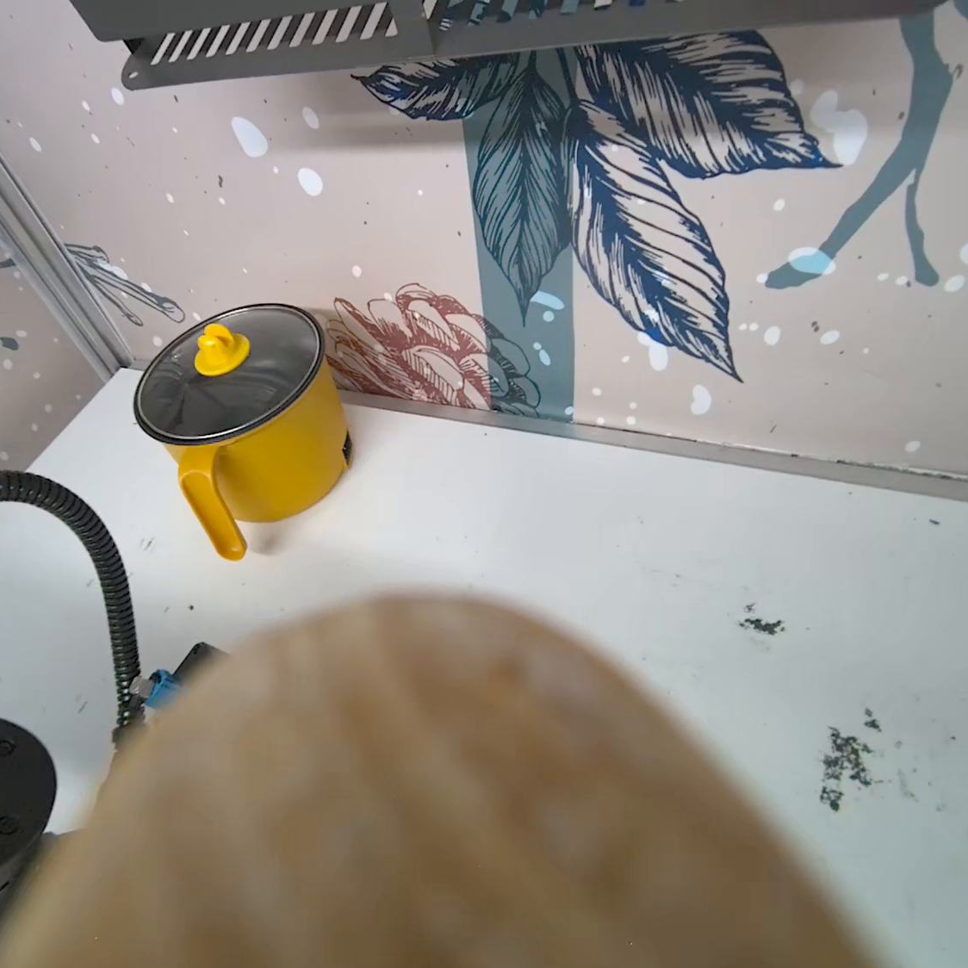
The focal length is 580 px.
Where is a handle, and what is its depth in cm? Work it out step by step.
Position in the image: (200, 489)
Endpoints: (195, 447), (224, 557)
Size in the image = √((224 − 195)² + (557 − 447)²) = 114 px
Real size ≈ 9.3 cm
Depth = focal length × real size ÷ size in the image = 580 × 9.3 ÷ 114 = 47.3 cm
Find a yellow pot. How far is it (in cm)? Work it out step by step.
Position in the image: (234, 400)
Endpoints: (178, 466), (330, 373)
Size in the image = √((330 − 178)² + (466 − 373)²) = 178 px
Real size ≈ 14.3 cm
Depth = focal length × real size ÷ size in the image = 580 × 14.3 ÷ 178 = 46.6 cm
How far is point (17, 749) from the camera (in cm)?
20.6
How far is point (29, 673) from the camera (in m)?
0.513
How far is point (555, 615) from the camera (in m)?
0.450
